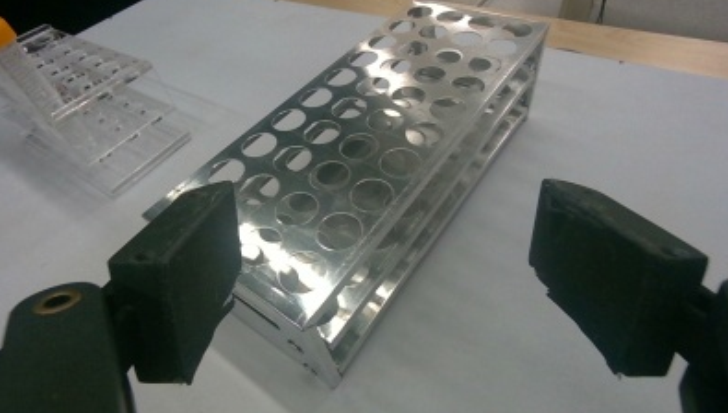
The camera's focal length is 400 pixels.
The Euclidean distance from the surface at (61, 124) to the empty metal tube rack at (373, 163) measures 215 mm.
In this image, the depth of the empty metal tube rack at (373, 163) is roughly 189 mm.
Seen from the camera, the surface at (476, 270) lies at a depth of 231 mm.
